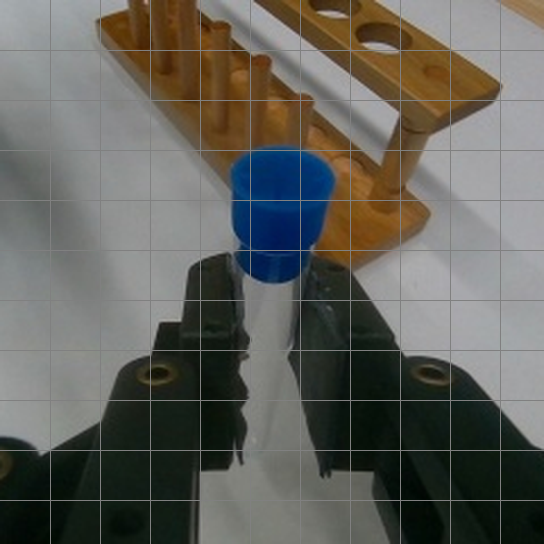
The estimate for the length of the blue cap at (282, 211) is 2.1 cm.
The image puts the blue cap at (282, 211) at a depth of 6.4 cm.
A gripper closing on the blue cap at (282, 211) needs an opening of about 1.3 cm.
